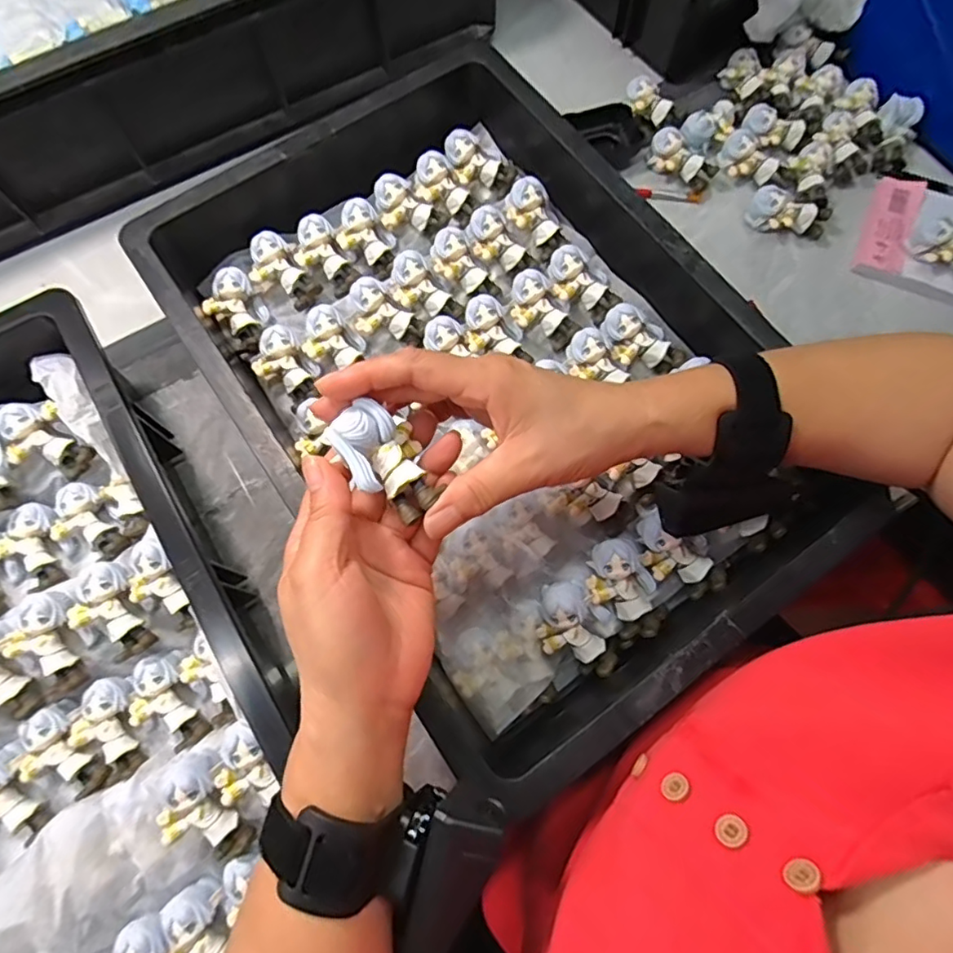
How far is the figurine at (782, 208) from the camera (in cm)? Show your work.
Edges: (748, 203), (824, 224)
Real size ≈ 6.7 cm
Size in pixels = √((824 - 748)² + (224 - 203)²) = 79 px
Focal length ≈ 570 px
Distance from the camera = focal length × real size / size in pixels = 570 × 6.7 / 79 = 48.3 cm
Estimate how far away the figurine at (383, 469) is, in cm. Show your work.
Edges: (352, 402), (419, 519)
Real size ≈ 6.3 cm
Size in pixels = √((419 - 352)² + (519 - 402)²) = 135 px
Distance from the camera = focal length × real size / size in pixels = 570 × 6.3 / 135 = 26.6 cm
